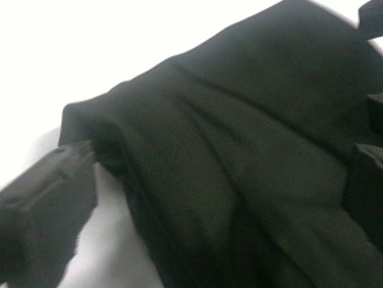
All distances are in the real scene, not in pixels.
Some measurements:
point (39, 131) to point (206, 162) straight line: 8 cm
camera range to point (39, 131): 13 cm
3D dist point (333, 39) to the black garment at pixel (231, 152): 12 cm
